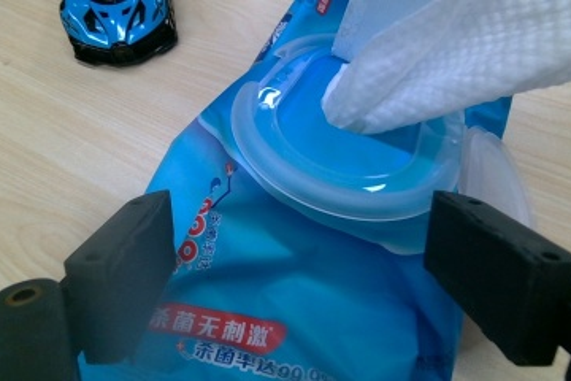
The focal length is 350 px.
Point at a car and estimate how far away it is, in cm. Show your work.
Position in the image: (119, 27)
Edges: (67, 33), (176, 33)
Apparent size = 176 - 67 = 109 px
Physical size: about 6.4 cm
Depth = focal length * physical size / apparent size = 350 * 6.4 / 109 = 20.6 cm
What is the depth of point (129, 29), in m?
0.21
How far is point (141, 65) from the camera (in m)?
0.22
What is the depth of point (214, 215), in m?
0.12
